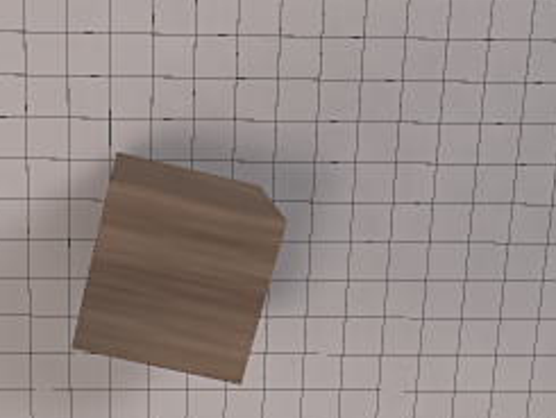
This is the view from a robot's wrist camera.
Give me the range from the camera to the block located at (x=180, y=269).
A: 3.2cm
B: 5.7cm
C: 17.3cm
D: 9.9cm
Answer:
C: 17.3cm
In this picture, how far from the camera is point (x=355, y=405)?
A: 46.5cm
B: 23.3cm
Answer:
B: 23.3cm
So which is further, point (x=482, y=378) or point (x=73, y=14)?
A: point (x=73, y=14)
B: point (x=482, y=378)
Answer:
B: point (x=482, y=378)
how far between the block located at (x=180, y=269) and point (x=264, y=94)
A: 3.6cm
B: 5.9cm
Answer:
B: 5.9cm
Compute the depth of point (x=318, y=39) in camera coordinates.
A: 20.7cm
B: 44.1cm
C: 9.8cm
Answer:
A: 20.7cm
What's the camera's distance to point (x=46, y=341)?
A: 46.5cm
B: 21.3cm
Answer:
B: 21.3cm
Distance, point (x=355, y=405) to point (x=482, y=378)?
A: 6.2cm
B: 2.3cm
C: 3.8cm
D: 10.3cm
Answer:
C: 3.8cm
